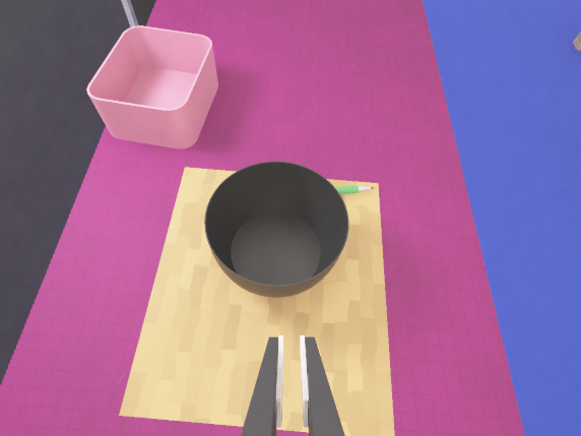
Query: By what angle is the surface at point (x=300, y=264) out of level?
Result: about 0 degrees
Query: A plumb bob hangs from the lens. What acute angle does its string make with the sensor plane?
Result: about 59 degrees
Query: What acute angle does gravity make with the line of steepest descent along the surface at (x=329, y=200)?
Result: about 4 degrees
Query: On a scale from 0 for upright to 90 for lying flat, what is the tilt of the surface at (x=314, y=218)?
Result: about 26 degrees
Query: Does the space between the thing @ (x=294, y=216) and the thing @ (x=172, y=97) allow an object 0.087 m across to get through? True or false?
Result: true
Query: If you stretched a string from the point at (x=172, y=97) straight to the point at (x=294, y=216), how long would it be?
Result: about 0.273 m
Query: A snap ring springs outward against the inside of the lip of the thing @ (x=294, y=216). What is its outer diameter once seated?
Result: about 0.137 m
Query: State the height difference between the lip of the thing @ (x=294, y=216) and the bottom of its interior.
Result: about 0.073 m
